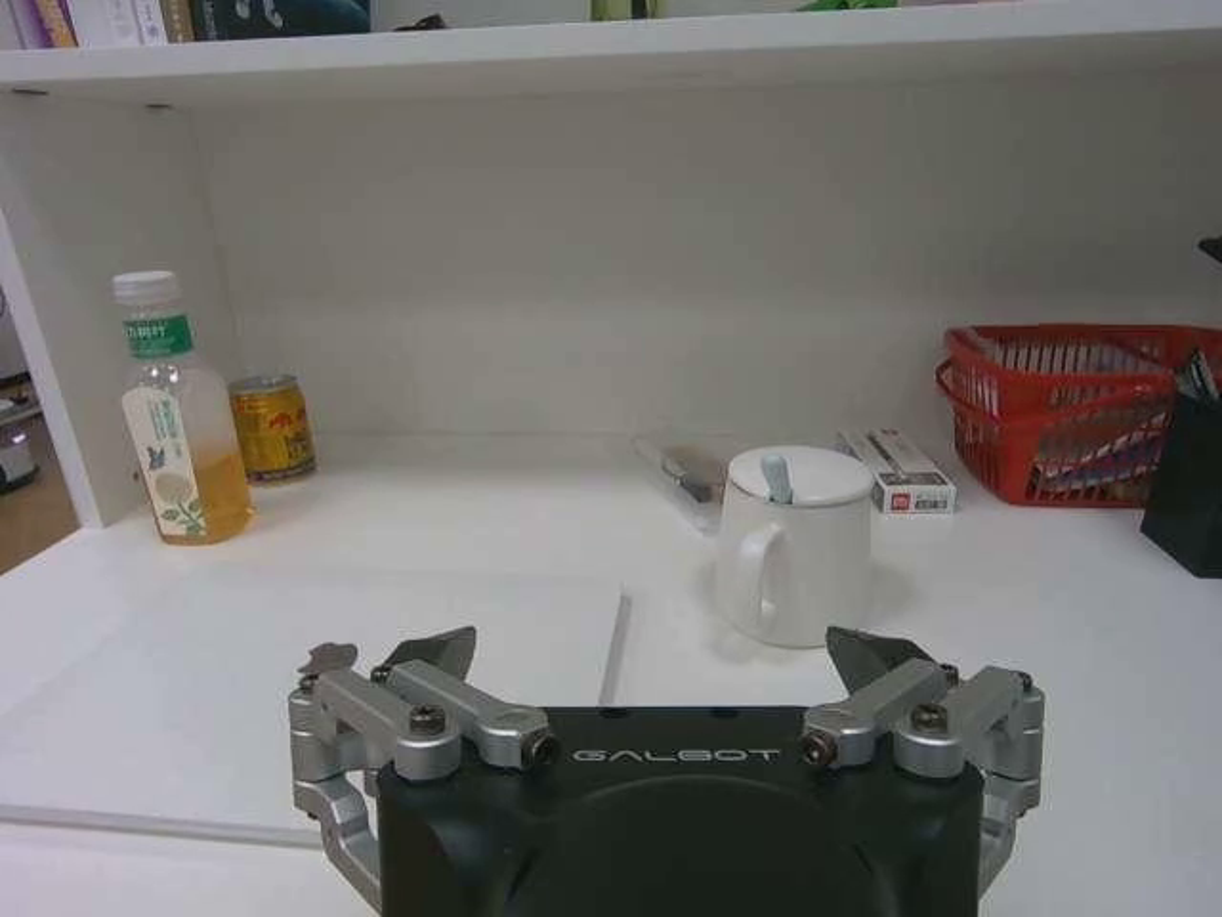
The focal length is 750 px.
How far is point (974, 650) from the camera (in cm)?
43.6
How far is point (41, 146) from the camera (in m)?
0.55
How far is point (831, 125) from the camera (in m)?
0.66
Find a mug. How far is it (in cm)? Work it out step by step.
Pixel: (793, 545)
Edges: (790, 648), (796, 446)
Size in the image = √((796 - 790)² + (648 - 446)²) = 202 px
Physical size ≈ 12.2 cm
Depth = focal length · physical size / size in the image = 750 · 12.2 / 202 = 45.3 cm
